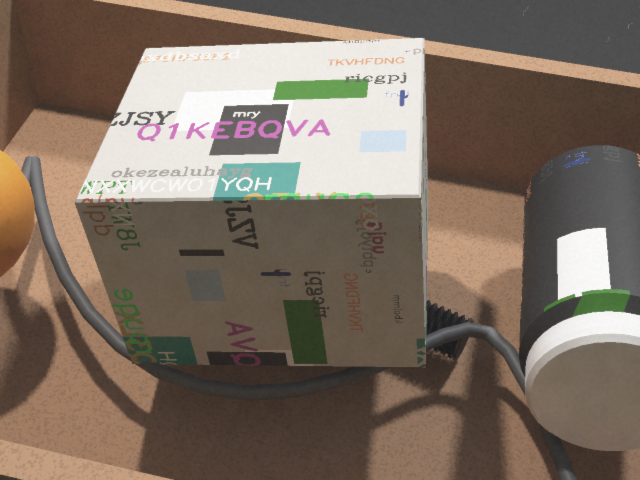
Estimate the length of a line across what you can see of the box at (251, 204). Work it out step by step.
Actual size ≈ 12.6 cm
Endpoints: (251, 44), (251, 364)
Size in pixels = 364 - 44 = 320 px
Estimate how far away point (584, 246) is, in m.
0.337
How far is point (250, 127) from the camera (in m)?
0.319
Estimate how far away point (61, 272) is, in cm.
37.7
